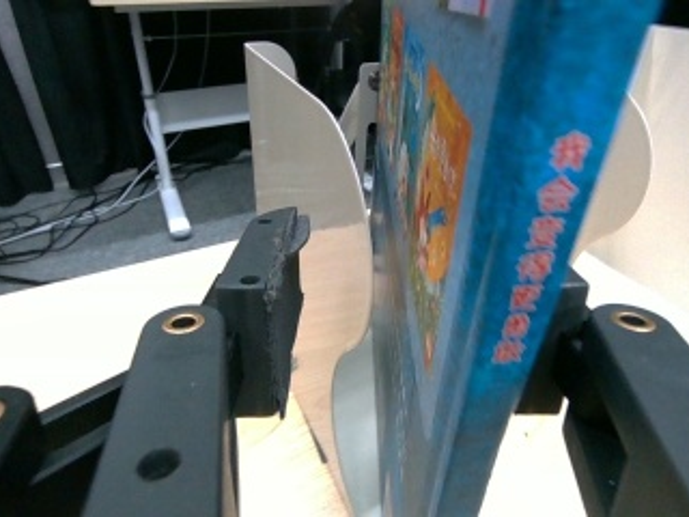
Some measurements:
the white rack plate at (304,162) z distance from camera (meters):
0.16
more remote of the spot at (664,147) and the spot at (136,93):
spot at (136,93)
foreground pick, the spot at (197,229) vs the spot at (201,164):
spot at (197,229)
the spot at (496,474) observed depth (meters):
0.22
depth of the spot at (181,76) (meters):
1.88
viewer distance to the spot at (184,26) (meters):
1.79
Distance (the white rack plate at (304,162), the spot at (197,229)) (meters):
1.60
